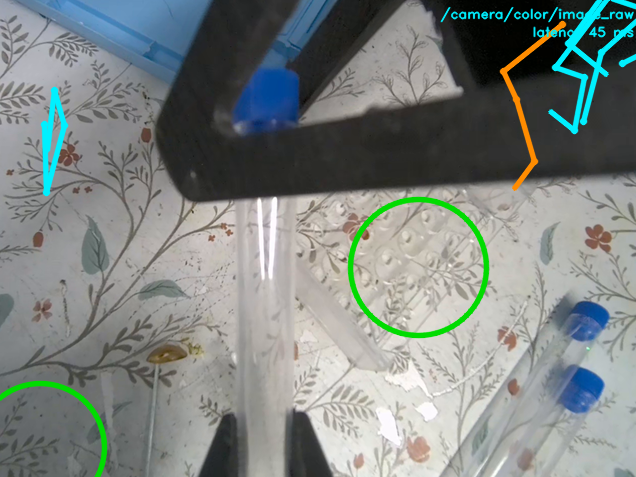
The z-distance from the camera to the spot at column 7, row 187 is 170mm.
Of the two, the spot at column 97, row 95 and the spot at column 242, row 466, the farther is the spot at column 97, row 95.
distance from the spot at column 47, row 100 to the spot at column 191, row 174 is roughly 210mm
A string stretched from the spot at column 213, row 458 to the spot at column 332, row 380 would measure 120mm.
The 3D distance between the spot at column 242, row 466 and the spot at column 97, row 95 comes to 221mm.
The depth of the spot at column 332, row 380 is 186mm.
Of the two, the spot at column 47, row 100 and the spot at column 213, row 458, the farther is the spot at column 47, row 100.
